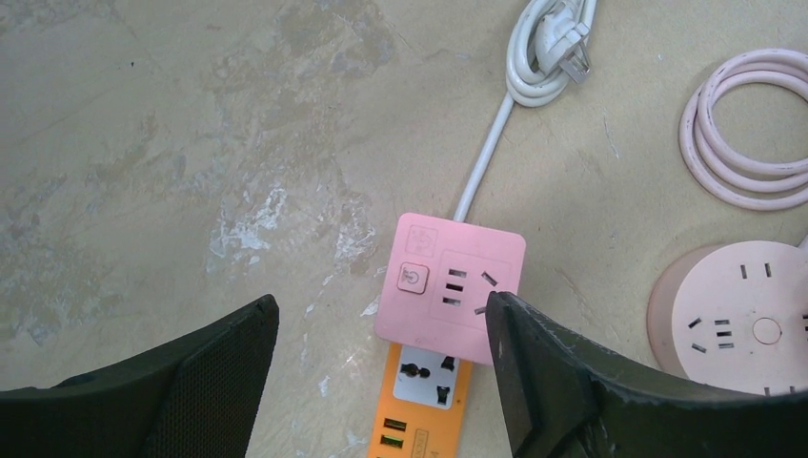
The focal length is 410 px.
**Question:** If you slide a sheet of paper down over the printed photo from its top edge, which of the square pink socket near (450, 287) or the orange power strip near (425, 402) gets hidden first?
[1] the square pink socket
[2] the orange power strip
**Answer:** 1

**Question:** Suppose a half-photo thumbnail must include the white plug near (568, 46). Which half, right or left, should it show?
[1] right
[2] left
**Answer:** 1

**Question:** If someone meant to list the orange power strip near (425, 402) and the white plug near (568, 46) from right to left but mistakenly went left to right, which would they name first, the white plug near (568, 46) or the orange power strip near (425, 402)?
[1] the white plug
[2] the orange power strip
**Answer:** 2

